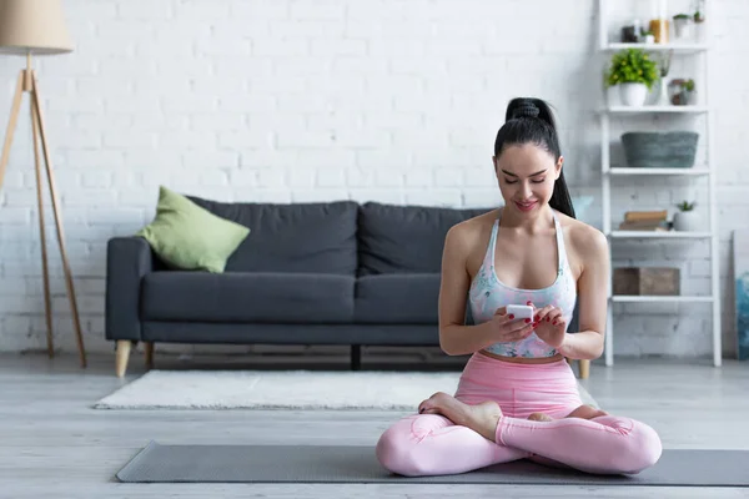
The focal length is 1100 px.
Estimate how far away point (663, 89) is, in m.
5.387
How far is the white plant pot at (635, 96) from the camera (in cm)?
528.5
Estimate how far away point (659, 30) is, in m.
5.352
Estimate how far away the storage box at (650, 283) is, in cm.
525.0
